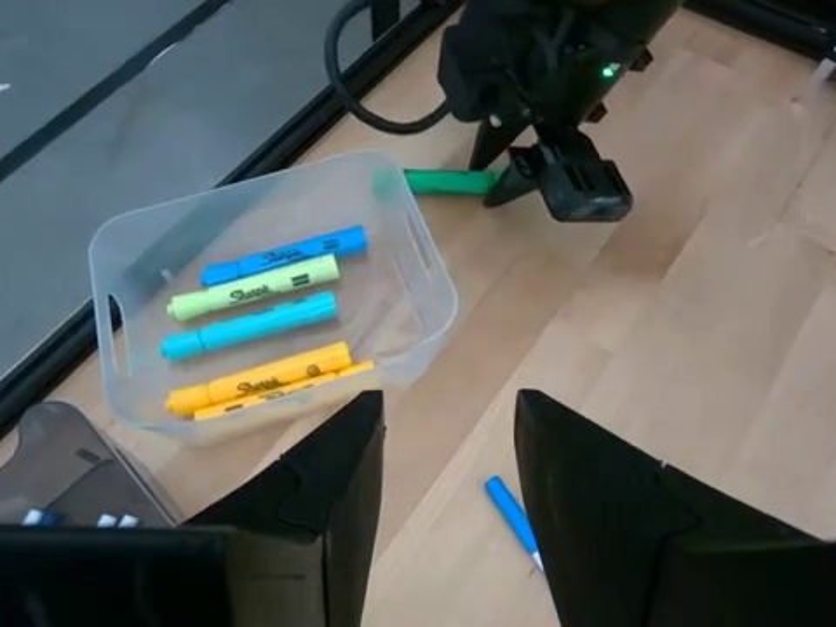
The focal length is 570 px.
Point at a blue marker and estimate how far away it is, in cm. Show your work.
Location: (343, 242)
Opposite edges: (201, 278), (365, 237)
Size in pixels = √((365 − 201)² + (278 − 237)²) = 169 px
Actual size ≈ 11.9 cm
Distance = focal length × actual size ÷ size in pixels = 570 × 11.9 ÷ 169 = 40.1 cm
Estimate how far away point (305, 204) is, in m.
0.407
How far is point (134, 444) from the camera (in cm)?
36.5
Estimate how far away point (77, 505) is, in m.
0.346
